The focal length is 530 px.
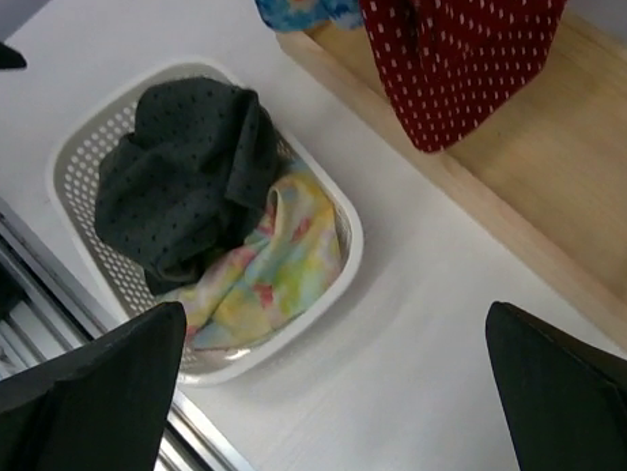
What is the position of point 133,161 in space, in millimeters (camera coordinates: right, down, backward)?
(-179, -74, -542)

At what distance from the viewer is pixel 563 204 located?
1.794 feet

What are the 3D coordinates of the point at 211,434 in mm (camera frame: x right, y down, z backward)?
(-103, 203, -542)

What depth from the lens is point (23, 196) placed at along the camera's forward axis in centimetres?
70.1

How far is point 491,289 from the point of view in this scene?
21.06 inches

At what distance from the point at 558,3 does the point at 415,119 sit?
0.12 m

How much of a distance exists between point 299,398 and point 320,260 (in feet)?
0.47

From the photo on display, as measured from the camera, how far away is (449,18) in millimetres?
304

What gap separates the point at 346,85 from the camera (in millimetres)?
609

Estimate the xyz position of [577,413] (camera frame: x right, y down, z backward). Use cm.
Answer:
(4.6, 3.1, -9.0)

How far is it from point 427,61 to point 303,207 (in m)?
0.20

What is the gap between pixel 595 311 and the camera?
0.48 metres

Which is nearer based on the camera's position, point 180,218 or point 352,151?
point 180,218

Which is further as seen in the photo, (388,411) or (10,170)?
(10,170)

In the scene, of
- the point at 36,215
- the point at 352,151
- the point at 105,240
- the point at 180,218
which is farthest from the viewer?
the point at 36,215

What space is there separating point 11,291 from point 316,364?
0.38m

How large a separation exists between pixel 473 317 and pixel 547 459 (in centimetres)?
44.1

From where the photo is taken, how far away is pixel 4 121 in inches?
29.74

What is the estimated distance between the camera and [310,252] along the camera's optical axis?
1.720ft

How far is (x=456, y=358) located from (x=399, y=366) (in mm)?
57

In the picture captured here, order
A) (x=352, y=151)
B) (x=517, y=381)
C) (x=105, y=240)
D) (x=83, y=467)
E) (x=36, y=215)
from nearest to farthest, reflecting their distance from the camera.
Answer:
(x=83, y=467)
(x=517, y=381)
(x=105, y=240)
(x=352, y=151)
(x=36, y=215)

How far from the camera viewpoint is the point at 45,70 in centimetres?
77.7

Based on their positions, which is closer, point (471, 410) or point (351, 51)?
point (471, 410)
